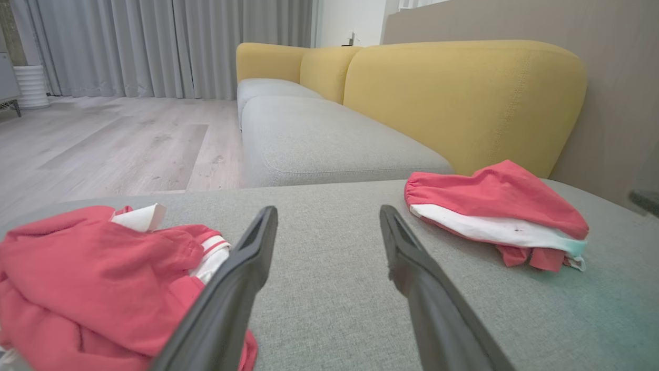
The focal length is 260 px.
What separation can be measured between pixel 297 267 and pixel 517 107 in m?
0.712

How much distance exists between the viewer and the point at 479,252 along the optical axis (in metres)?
0.286

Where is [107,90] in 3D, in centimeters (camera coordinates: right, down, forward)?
(-254.3, -108.6, 287.7)

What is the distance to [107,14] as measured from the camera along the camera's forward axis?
8.591 feet

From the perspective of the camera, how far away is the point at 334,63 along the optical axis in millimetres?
1723

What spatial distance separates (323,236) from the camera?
0.292 metres

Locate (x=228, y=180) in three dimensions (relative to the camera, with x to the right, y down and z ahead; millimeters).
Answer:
(-490, -24, 1248)

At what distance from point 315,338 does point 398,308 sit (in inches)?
2.92

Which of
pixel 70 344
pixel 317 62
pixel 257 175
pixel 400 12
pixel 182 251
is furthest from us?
pixel 317 62

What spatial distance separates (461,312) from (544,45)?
2.908ft

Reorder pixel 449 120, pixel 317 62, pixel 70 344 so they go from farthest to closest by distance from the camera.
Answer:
pixel 317 62 → pixel 449 120 → pixel 70 344

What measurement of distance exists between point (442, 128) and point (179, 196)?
78.7cm

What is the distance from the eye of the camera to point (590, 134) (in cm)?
72.0

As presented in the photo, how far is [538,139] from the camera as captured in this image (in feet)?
2.298

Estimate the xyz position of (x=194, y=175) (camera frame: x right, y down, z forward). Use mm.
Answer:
(-667, -48, 1263)

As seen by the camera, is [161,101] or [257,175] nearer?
[257,175]

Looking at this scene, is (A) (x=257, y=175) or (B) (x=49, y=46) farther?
(B) (x=49, y=46)

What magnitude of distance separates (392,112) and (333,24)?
193.8cm

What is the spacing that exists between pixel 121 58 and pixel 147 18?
523 mm

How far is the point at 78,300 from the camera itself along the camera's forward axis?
0.137 meters

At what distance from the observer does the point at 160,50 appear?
288.8cm

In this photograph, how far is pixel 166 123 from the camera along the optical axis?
2.075 meters

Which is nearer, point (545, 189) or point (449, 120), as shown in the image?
point (545, 189)
